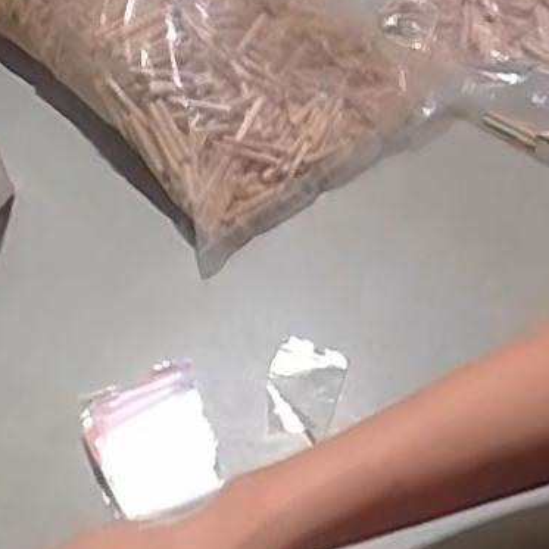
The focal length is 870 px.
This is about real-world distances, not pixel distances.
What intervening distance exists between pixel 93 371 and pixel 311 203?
201 mm

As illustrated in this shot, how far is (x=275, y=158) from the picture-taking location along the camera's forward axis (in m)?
0.661

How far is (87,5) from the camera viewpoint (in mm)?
695

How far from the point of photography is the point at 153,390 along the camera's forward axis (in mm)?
570

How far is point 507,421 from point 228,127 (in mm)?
331

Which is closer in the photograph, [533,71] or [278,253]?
[278,253]

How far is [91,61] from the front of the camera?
0.684m

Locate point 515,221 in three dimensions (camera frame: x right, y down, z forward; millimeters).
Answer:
(194, -42, 681)

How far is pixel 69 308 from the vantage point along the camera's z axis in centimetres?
64.3

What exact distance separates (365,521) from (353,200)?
0.305 m

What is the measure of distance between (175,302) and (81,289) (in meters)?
0.075

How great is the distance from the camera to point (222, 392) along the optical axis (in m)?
0.577

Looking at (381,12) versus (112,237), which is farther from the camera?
(381,12)

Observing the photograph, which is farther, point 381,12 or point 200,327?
point 381,12

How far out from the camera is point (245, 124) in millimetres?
657

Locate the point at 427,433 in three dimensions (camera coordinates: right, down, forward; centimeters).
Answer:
(7.4, 7.6, 42.2)

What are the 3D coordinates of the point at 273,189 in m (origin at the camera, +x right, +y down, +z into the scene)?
(-0.001, -0.065, 0.658)

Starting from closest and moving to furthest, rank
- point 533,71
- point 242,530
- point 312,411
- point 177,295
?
point 242,530 → point 312,411 → point 177,295 → point 533,71

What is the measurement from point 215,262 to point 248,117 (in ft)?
0.379

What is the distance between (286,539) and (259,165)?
312 mm

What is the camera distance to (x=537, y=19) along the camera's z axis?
786mm

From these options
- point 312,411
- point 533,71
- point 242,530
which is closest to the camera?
point 242,530

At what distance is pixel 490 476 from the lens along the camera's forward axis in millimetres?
431
